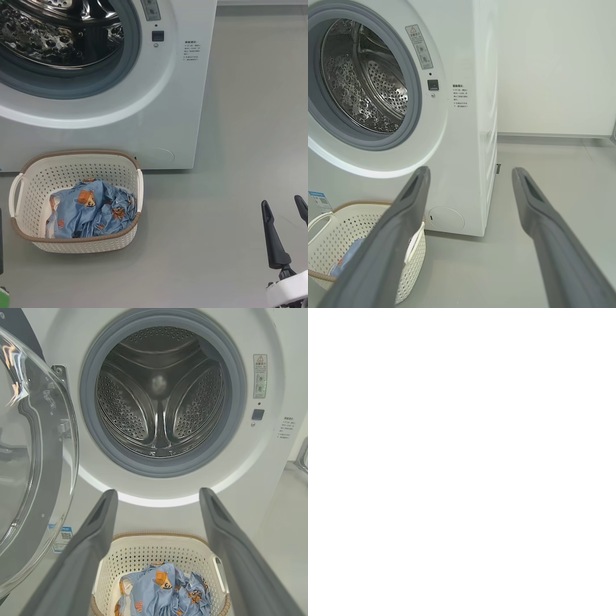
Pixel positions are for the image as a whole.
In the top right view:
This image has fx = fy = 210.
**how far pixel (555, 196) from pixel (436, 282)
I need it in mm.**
roughly 514mm

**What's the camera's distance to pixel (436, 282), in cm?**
roughly 51.8cm

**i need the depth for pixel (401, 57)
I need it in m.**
roughly 0.417m

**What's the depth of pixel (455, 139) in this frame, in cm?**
roughly 46.3cm

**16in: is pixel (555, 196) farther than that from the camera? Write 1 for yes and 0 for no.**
1

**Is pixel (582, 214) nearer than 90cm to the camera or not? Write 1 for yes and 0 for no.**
1

